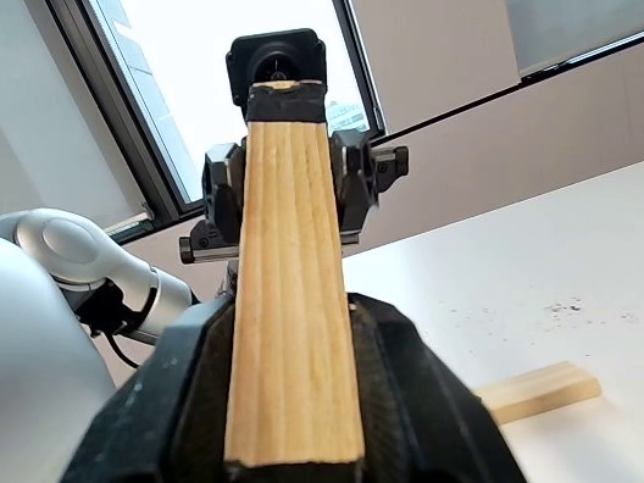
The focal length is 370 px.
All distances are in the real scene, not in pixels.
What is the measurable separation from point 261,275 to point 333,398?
3.4 cm

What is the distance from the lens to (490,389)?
0.35m

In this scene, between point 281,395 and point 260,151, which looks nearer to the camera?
point 281,395

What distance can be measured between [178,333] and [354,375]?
1.42 inches

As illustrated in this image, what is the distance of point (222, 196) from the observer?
0.13 m

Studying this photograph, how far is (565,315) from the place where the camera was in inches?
17.19

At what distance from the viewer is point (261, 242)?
9.8 centimetres

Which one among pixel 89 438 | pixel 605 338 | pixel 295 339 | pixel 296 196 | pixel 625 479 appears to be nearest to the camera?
pixel 89 438

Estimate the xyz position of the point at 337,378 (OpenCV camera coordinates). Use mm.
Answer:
(3, 27, 72)

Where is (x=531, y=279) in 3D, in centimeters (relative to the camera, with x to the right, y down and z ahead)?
(29.5, 5.6, 53.4)

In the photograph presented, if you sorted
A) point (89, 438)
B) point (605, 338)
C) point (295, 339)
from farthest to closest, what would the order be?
point (605, 338) → point (295, 339) → point (89, 438)

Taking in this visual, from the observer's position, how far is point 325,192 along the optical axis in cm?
11.4

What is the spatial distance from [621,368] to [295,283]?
39.1 centimetres

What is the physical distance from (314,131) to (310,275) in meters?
0.06

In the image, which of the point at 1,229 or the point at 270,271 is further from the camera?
the point at 1,229

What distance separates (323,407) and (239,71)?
18.3cm

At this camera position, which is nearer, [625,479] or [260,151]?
[260,151]

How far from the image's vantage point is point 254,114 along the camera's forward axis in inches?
5.51

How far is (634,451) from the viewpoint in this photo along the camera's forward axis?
0.866 feet

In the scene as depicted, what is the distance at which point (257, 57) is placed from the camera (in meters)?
0.19

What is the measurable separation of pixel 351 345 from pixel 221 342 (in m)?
0.03

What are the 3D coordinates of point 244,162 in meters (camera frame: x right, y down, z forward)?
(-0.028, -0.028, 0.137)

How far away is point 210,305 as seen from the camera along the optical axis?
0.09 meters
